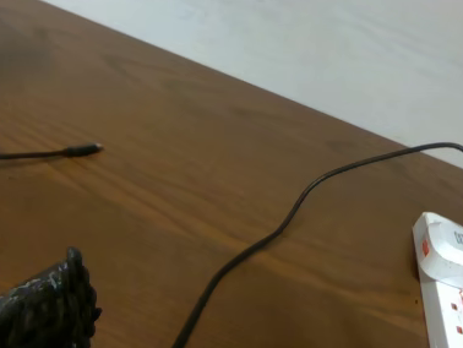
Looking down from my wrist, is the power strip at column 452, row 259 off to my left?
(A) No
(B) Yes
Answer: (A)
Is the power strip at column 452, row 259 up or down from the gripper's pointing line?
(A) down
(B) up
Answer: (A)
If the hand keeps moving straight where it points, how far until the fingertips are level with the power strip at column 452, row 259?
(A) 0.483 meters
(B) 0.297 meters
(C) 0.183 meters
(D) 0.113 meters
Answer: (C)
